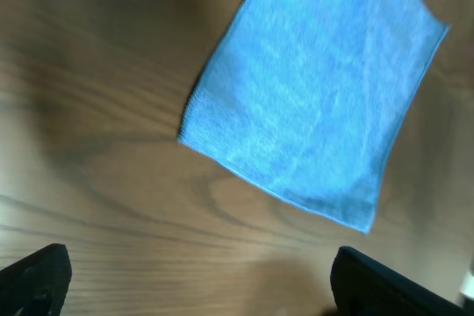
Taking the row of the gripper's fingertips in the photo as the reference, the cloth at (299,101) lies above it.
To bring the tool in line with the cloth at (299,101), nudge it right.
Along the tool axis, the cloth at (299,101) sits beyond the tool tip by 21.6cm.
